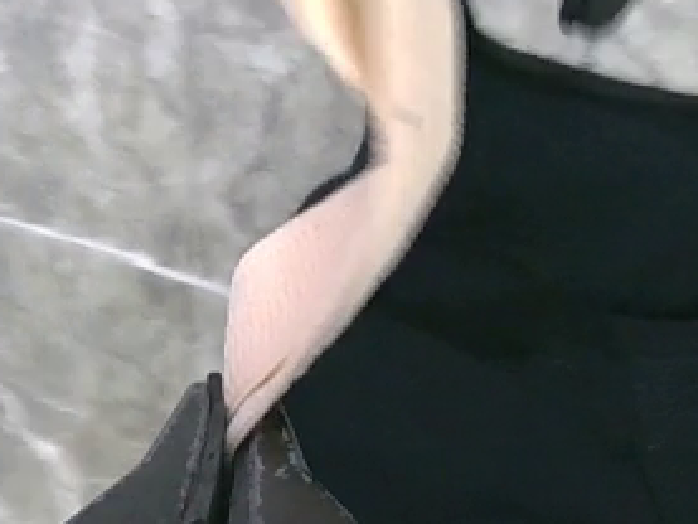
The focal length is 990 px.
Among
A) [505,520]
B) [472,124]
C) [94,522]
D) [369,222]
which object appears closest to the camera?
[94,522]

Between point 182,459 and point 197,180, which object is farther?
point 197,180

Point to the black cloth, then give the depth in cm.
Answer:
(663,414), 25.8 cm

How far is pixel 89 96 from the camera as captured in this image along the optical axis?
0.291 meters

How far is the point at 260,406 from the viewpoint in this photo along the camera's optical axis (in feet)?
0.411

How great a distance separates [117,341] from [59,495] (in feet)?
0.148

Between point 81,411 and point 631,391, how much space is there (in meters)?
0.148

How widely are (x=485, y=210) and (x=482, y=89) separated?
3.5 centimetres

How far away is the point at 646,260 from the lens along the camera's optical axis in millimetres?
269

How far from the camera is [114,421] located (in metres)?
0.268

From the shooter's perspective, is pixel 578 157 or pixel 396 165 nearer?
pixel 396 165

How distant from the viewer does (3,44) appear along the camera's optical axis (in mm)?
296

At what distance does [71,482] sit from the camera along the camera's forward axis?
265mm

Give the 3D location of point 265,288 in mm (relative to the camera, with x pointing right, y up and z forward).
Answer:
(-12, -4, 144)

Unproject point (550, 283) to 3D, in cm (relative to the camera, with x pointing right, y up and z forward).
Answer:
(5.4, -0.6, 27.0)

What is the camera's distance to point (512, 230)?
0.897 feet

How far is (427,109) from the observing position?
0.128 m

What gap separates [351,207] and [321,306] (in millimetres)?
15

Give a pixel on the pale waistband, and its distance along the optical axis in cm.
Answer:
(414, 107), 12.7 cm
